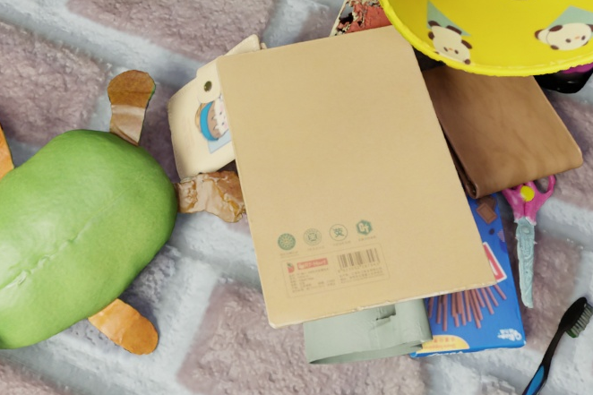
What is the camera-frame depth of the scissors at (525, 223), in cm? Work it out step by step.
Edges: (551, 175), (527, 307)
Actual span across the line of sight ≈ 10.6 cm
Apparent span = √((551 − 527)² + (307 − 175)²) = 134 px
Focal length ≈ 820 px
Depth = focal length × actual span / apparent span = 820 × 10.6 / 134 = 64.9 cm
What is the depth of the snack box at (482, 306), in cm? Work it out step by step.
Edges: (469, 198), (469, 352)
Actual span across the line of sight ≈ 12.1 cm
Apparent span = 352 − 198 = 154 px
Depth = focal length × actual span / apparent span = 820 × 12.1 / 154 = 64.4 cm
